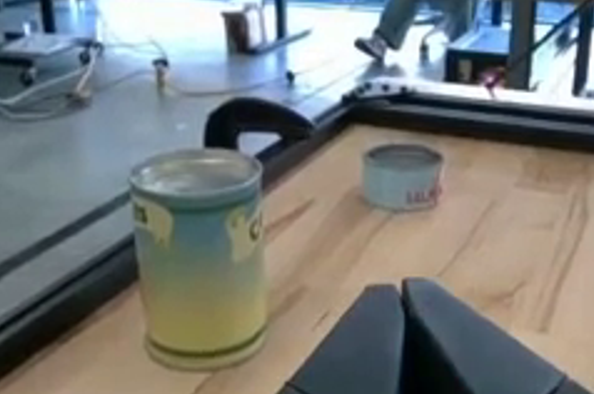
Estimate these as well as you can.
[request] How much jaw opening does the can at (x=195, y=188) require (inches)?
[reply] 2.5 inches
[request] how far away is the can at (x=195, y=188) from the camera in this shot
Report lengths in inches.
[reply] 15.6 inches
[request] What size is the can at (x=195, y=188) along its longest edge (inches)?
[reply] 4.5 inches
